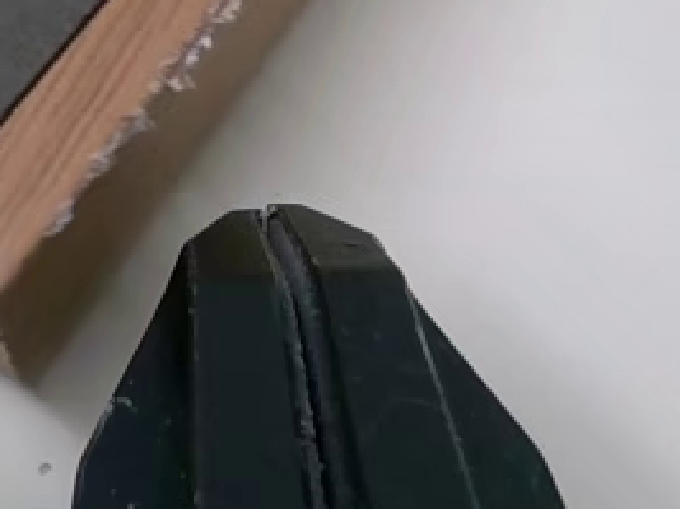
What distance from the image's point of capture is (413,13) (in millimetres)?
133

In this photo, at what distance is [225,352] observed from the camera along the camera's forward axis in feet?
0.225

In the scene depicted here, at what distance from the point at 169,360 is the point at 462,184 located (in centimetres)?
5.9

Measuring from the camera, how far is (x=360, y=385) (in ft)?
0.220

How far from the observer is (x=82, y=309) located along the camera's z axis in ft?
0.335

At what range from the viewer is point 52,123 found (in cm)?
8.7

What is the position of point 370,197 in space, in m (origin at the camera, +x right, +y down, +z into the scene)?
(0.003, -0.007, 0.119)

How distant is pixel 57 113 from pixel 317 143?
41mm

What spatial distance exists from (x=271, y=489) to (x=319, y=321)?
0.014 metres

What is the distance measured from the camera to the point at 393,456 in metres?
0.064

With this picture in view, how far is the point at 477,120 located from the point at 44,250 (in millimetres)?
61

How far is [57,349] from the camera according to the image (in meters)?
0.102

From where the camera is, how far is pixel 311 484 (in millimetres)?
64

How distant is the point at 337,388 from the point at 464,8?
81 millimetres

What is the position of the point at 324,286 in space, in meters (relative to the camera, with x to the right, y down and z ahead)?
(-0.001, 0.002, 0.074)

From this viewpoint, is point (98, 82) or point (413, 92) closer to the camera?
point (98, 82)

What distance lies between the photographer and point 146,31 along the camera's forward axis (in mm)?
91

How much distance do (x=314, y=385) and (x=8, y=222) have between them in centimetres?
3.2

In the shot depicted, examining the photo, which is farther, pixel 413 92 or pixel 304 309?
pixel 413 92

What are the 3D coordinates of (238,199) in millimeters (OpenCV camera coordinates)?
(-12, -6, 115)
